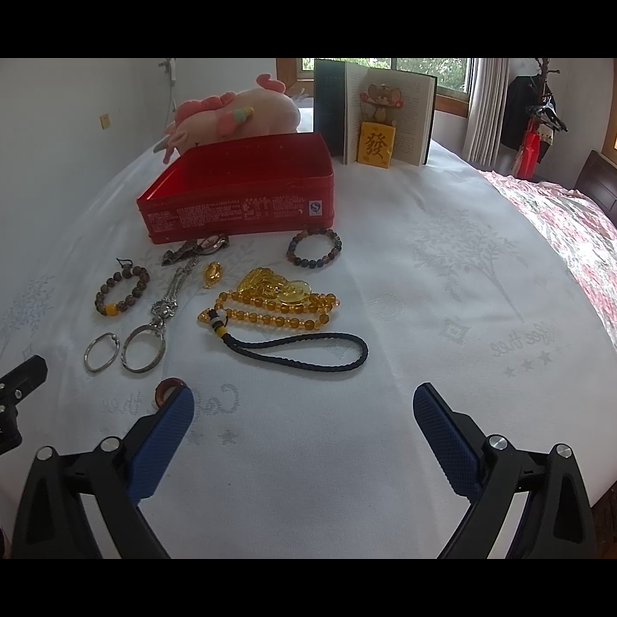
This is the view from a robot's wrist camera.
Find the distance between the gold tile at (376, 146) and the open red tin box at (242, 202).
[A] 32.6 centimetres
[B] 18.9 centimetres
[A] 32.6 centimetres
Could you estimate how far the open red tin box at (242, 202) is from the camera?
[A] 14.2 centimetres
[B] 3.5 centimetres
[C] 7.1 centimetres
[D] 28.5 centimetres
[D] 28.5 centimetres
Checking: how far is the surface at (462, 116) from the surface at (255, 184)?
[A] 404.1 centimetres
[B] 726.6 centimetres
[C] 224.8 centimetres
[C] 224.8 centimetres
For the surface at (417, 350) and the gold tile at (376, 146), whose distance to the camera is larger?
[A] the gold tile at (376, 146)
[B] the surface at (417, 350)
[A] the gold tile at (376, 146)
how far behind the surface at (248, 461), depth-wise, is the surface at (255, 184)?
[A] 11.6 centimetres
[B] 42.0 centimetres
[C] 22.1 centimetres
[A] 11.6 centimetres
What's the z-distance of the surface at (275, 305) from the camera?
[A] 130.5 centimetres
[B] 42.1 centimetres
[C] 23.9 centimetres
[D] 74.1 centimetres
[C] 23.9 centimetres
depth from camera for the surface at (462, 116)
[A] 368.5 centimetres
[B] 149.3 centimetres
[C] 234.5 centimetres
[B] 149.3 centimetres
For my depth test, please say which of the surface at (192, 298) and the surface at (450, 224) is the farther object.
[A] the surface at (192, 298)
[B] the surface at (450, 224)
[B] the surface at (450, 224)
